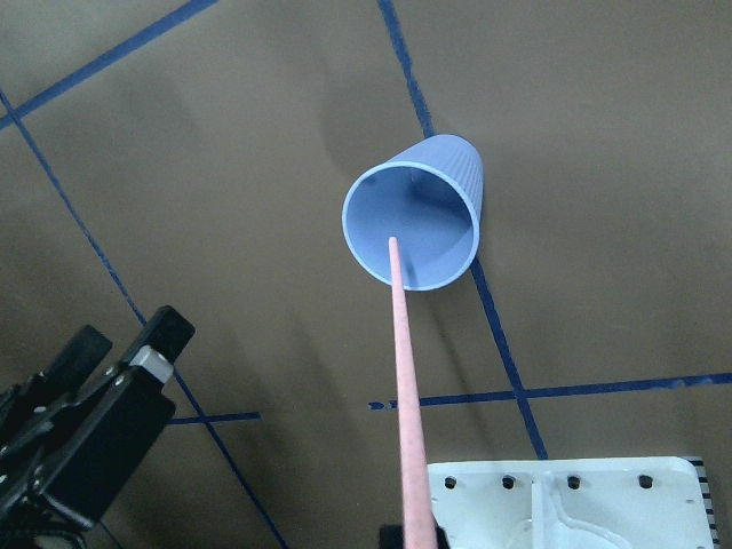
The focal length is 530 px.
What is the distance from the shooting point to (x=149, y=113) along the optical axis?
1.530 feet

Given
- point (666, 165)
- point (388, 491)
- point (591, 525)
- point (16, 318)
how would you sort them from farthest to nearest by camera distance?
point (16, 318) → point (388, 491) → point (591, 525) → point (666, 165)

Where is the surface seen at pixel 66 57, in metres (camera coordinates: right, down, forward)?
(-0.266, -0.191, 0.467)

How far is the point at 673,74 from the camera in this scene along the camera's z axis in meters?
0.321

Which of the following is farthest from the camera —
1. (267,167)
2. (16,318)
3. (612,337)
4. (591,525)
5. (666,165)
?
(16,318)

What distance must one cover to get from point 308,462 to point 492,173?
1.381ft

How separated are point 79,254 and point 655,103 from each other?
572 mm

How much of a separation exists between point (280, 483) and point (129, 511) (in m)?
0.355

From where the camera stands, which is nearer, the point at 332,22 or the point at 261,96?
the point at 332,22

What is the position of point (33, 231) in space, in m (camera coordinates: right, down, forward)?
(-0.378, -0.047, 0.597)

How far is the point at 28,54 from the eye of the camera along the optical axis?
47.9cm

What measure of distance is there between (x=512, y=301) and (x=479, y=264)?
0.137 ft

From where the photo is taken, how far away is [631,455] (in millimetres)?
468

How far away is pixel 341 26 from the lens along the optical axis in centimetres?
37.4

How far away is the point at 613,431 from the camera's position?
0.462 meters

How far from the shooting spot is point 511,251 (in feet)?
1.353

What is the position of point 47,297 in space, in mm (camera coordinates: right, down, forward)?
(-394, 31, 650)

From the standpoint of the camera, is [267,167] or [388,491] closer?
[267,167]

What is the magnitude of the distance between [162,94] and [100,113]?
0.078 meters

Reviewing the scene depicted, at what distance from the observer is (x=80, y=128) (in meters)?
0.501

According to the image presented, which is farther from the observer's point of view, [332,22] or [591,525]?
[591,525]

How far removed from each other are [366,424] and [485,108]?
1.151 ft

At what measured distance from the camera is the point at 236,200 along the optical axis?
48.1 cm
